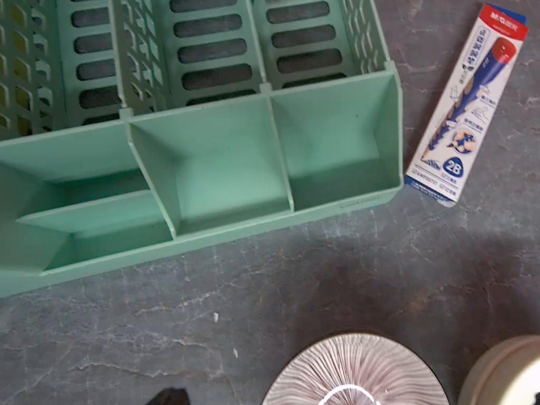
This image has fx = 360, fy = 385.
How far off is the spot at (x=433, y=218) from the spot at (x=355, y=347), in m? ~0.128 m
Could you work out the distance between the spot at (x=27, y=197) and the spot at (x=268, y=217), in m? Approximately 0.147 m.
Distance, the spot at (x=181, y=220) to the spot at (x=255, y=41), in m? About 0.131 m, straight-line.
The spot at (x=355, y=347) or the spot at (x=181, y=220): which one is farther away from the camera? The farther one is the spot at (x=181, y=220).
